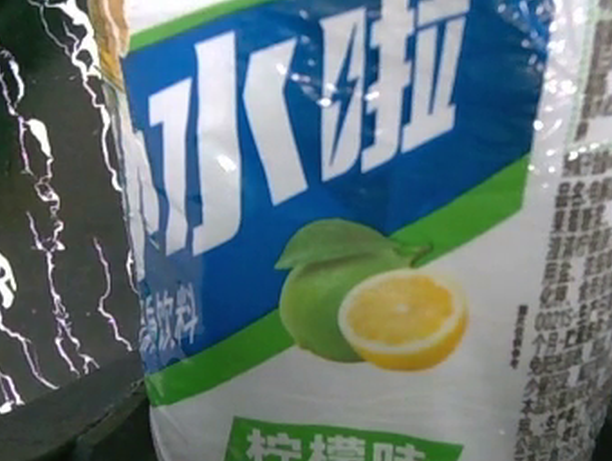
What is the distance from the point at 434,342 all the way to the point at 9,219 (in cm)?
42.8

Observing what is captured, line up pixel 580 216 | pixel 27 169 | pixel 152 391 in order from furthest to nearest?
pixel 27 169 → pixel 152 391 → pixel 580 216

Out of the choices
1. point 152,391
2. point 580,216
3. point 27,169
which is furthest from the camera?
point 27,169

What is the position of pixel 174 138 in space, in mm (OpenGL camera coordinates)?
(-12, 8, -66)

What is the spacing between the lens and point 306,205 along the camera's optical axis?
0.064m

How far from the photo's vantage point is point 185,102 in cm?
6.4

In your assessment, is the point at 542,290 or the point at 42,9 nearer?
the point at 542,290

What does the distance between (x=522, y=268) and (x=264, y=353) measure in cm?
2.7

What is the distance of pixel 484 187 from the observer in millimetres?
60

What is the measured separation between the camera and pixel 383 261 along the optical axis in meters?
0.065

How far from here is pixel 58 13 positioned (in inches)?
17.93

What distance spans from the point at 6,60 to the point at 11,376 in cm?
19.6

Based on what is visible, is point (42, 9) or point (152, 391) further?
point (42, 9)

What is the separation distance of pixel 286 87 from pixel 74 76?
0.419m

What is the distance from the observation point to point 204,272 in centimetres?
7.0

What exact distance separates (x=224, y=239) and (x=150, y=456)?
0.046m

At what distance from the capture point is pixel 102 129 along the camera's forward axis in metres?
0.439

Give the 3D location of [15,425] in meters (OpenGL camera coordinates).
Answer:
(-0.034, -0.023, -0.085)

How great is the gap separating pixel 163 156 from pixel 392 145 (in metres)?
0.022

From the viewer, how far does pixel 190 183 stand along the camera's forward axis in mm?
67

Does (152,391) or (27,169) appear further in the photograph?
(27,169)

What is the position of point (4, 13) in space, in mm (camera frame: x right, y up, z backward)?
(-191, 138, -466)

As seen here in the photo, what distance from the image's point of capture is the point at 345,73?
0.059m
